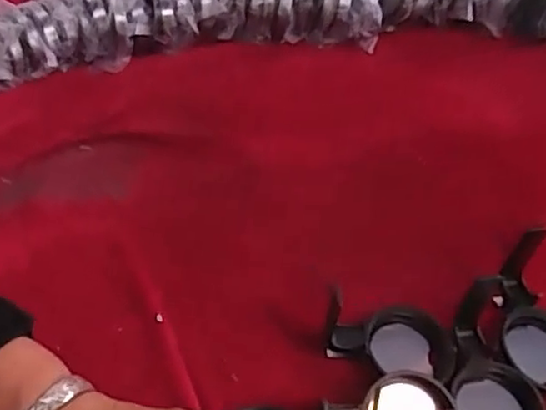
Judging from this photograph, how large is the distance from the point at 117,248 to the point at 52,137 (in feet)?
0.48

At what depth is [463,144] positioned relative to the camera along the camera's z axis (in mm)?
694

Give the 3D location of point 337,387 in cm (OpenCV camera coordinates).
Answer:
(5.0, 14.5, 52.6)

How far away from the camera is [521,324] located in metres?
0.57

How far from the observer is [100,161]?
0.66 meters

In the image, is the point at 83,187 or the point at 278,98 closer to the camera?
the point at 83,187

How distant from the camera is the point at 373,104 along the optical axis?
720 millimetres

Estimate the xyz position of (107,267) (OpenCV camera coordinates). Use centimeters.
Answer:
(-15.5, 5.9, 59.7)

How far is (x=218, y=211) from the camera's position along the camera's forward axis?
647 millimetres

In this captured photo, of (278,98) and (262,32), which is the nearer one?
(278,98)

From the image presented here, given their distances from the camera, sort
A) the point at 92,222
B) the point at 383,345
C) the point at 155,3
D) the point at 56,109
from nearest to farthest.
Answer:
the point at 383,345, the point at 92,222, the point at 56,109, the point at 155,3

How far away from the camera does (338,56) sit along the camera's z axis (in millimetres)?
801

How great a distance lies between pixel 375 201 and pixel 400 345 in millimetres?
164

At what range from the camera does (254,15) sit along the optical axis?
790 millimetres

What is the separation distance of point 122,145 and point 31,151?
0.09m

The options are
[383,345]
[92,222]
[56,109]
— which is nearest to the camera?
[383,345]

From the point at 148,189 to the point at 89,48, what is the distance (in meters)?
0.21

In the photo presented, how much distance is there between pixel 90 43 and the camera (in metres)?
0.73

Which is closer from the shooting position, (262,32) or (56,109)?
(56,109)

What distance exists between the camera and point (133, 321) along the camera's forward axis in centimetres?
53.8

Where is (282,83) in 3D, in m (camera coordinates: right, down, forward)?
(0.010, -0.139, 0.749)

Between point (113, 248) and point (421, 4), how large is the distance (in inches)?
19.41

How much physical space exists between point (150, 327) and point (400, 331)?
21.0 centimetres
